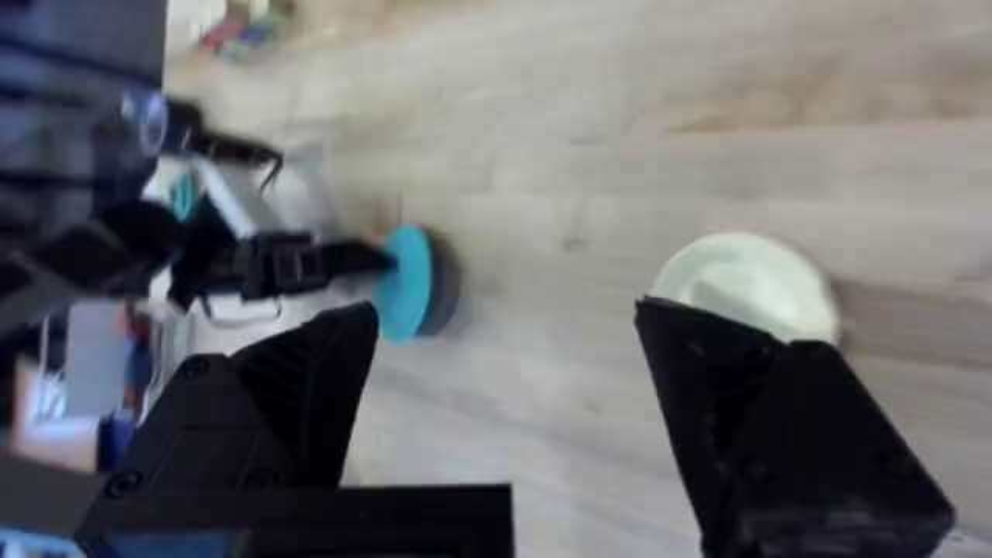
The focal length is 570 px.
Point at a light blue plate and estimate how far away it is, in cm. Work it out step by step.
Location: (405, 284)
Opposite edges: (396, 342), (412, 226)
Apparent size = √((412 − 396)² + (342 − 226)²) = 117 px
Physical size ≈ 10.9 cm
Distance from the camera = focal length × physical size / apparent size = 570 × 10.9 / 117 = 53.1 cm
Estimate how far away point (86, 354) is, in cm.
81.9
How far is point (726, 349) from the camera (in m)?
0.169
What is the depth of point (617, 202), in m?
0.428
